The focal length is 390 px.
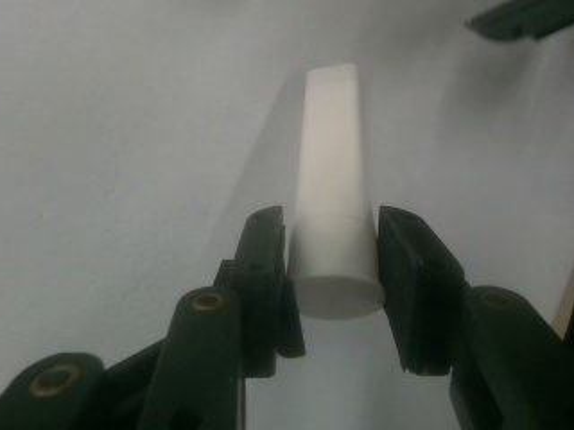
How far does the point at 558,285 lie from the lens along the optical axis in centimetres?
15.1

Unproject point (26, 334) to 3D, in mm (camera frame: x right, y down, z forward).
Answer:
(-92, 42, 138)

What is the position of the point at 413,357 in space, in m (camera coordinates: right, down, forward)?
(0.025, 0.028, 0.077)

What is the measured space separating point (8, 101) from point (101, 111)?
3.6 centimetres

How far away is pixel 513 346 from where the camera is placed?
0.190 feet

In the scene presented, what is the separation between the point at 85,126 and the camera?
15.4 cm

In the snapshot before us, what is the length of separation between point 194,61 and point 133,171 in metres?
0.053

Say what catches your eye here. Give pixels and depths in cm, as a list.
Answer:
- tube [330,180]: 9.3 cm

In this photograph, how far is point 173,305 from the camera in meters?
0.142

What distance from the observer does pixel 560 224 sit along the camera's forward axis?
15.7 centimetres

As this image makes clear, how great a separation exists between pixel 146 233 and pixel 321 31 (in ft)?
0.370

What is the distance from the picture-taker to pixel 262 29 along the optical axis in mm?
168

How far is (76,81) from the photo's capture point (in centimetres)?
15.8

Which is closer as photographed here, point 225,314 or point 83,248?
point 225,314

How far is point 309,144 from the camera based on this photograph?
0.105 metres

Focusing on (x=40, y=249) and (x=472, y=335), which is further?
(x=40, y=249)

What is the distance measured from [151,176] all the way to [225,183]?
2.8 centimetres

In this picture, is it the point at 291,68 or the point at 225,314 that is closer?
the point at 225,314
